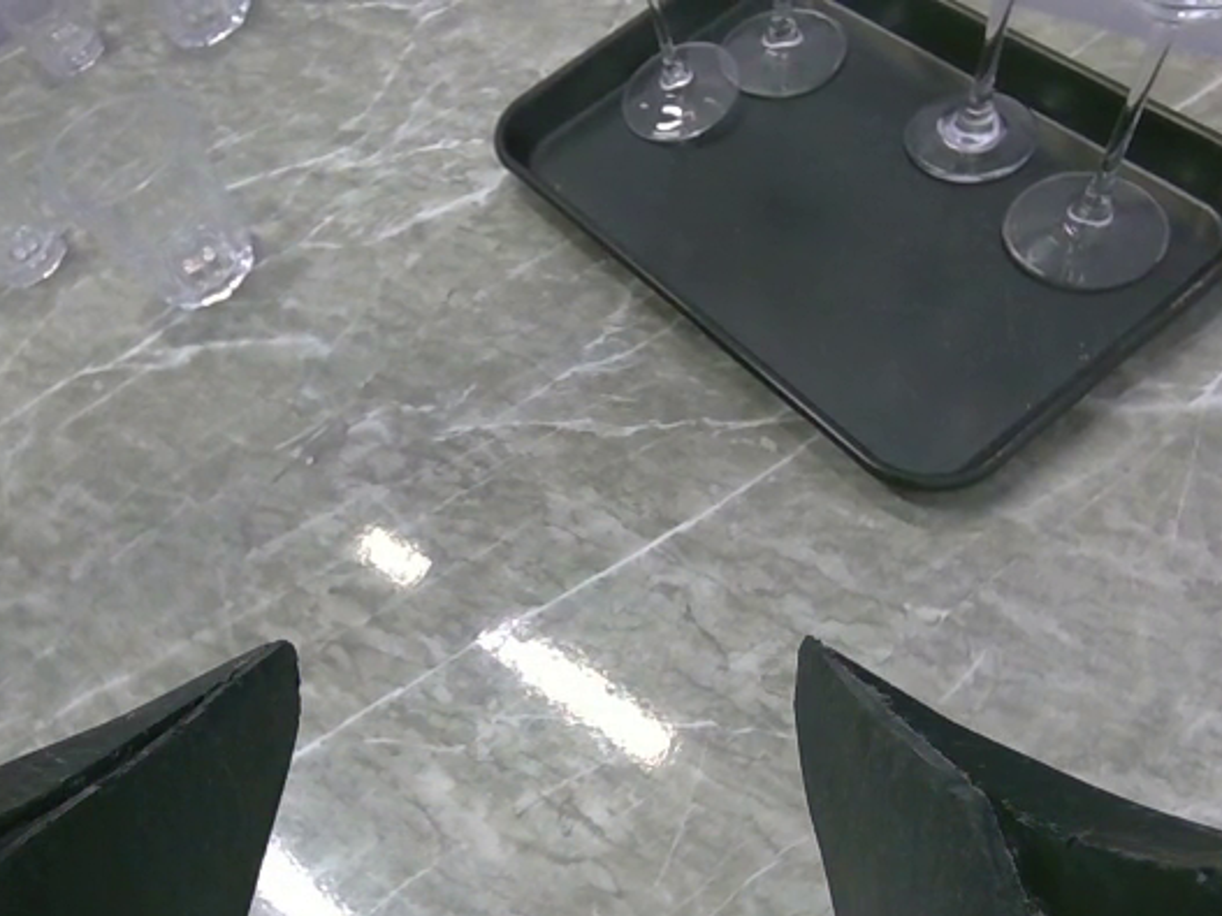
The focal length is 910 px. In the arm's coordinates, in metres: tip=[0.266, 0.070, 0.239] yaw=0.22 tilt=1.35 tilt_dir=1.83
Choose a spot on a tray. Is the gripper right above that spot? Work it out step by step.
Tray: at (859, 279)
Where the gripper would land: (680, 865)
Error right in the picture ≈ 0.103 m
Error up in the picture ≈ 0.274 m
Picture right, in the arm's axes = (cos(yaw), sin(yaw)) = (cos(0.22), sin(0.22)) = (0.976, 0.218)
Picture up, in the arm's axes = (-sin(yaw), cos(yaw)) = (-0.218, 0.976)
Move = error right × picture right + error up × picture up = 0.103 × (0.976, 0.218) + 0.274 × (-0.218, 0.976) = (0.041, 0.290) m
New position = tip + move = (0.266, 0.070) + (0.041, 0.290) = (0.307, 0.360) m
Distance to move = √(0.041² + 0.290²) = 0.293 m
Lined up (within 0.02 m)? 0.293 ≥ 0.02, so no
